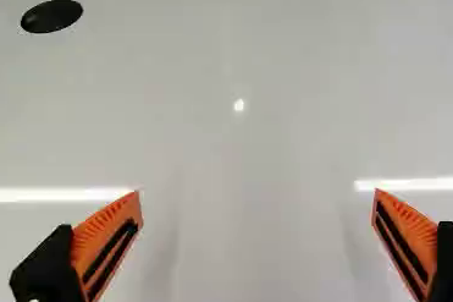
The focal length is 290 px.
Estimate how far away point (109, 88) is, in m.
0.346
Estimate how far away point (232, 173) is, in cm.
27.8
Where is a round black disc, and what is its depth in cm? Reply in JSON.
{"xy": [50, 16], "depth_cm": 43.9}
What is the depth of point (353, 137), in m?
0.304
